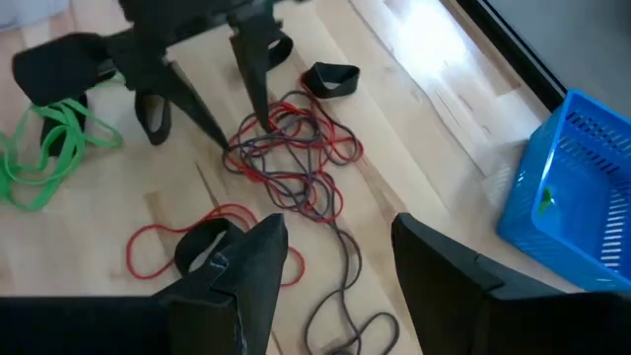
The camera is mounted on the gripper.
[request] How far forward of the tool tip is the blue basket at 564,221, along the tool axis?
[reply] The blue basket at 564,221: 16.0 cm.
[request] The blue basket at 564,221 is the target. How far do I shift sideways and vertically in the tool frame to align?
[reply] It's 21.7 cm right and 8.5 cm down in the gripper's frame.
